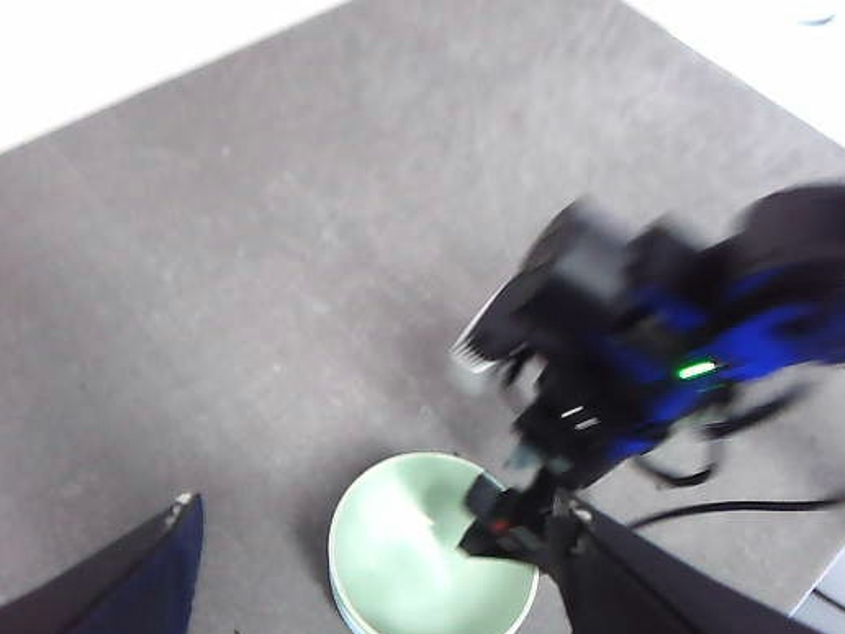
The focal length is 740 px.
Give the horizontal offset in the image from the fingertips to the green bowl @ [436, 608]. Use cm. 4.2 centimeters to the right.
Is the green bowl @ [436, 608] beyond where the jaws end up after a 20 centimeters advance along their pointing direction? (Y/N) Y.
